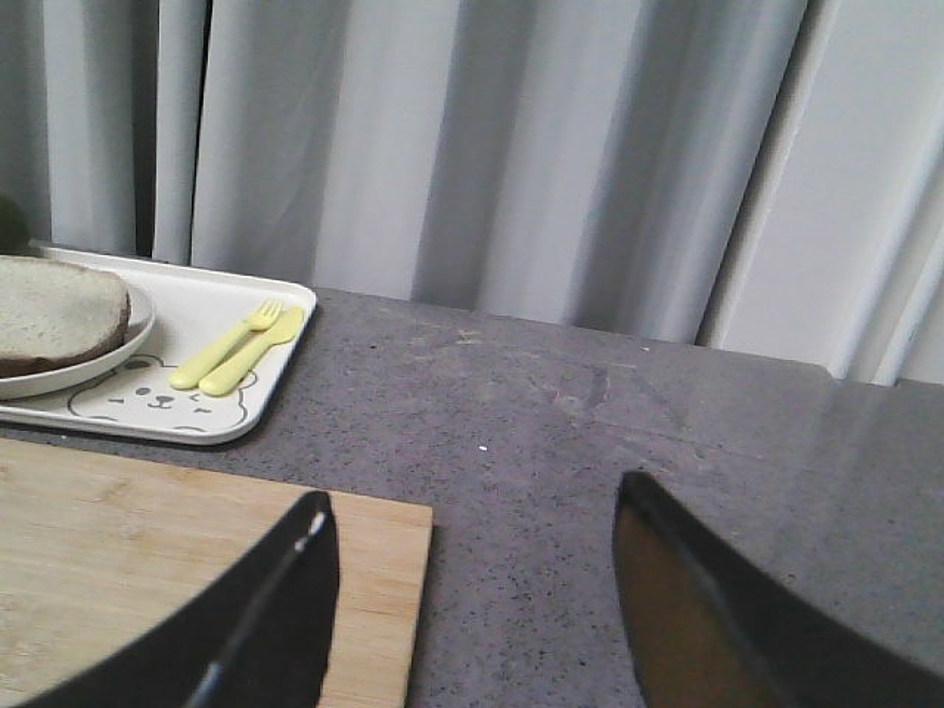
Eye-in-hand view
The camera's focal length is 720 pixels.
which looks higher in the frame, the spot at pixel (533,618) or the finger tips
The finger tips are higher in the frame.
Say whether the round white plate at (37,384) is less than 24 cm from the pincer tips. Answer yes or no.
no
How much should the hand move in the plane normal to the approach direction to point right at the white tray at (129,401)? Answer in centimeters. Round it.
Move 23 cm left and 14 cm down.
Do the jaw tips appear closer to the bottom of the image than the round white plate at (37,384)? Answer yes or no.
Yes.
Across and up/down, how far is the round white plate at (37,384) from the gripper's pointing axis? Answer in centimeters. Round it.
Shift 28 cm left and 12 cm down.
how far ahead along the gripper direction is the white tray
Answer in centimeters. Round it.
That'd be 35 cm.
